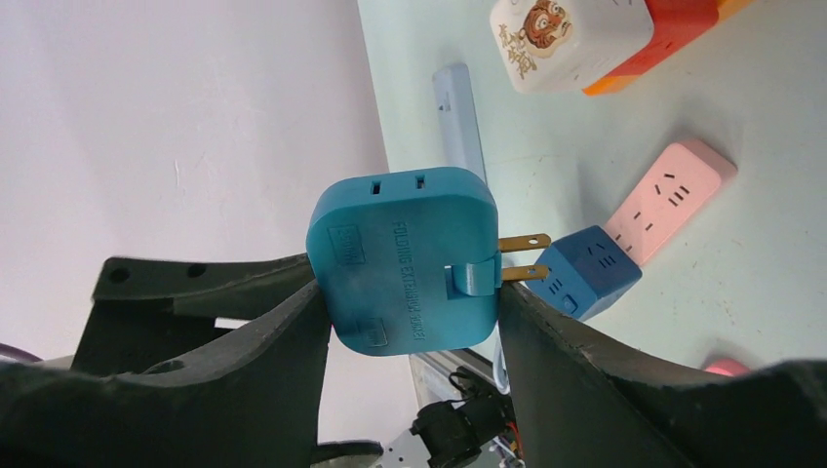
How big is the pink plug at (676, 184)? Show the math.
Real span ≈ 9.8 cm
Opposite edges: (618, 243), (712, 150)
Span in the image = √((712 − 618)² + (243 − 150)²) = 132 px
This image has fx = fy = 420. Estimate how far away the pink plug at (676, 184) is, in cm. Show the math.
Distance from the camera = focal length × real span / span in the image = 420 × 9.8 / 132 = 31.2 cm
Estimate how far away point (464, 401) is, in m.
0.69
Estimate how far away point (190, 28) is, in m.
0.64
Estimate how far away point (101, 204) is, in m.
0.62
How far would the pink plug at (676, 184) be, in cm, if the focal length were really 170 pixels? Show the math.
Distance from the camera = focal length × real span / span in the image = 170 × 9.8 / 132 = 12.6 cm
